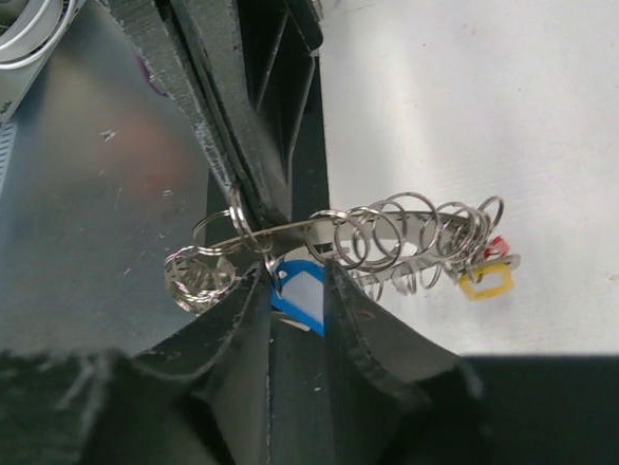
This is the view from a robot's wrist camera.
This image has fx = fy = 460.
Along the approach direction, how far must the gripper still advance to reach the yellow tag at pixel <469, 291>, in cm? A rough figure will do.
Estimated 7 centimetres.
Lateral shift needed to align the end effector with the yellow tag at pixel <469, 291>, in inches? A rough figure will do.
Around 5 inches to the right.
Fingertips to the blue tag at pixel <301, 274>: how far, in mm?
The blue tag at pixel <301, 274> is 4 millimetres away.
